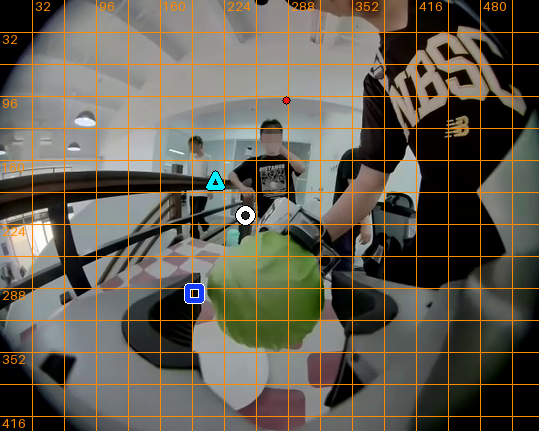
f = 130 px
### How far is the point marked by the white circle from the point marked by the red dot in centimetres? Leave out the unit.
161.4

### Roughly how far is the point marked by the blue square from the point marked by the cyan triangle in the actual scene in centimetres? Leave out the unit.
81.1

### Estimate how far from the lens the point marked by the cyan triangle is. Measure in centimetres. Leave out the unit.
78.0

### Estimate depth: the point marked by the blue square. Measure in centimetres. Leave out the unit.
7.9

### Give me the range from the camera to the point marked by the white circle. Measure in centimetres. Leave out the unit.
141.4

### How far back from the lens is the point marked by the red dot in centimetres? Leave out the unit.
134.9

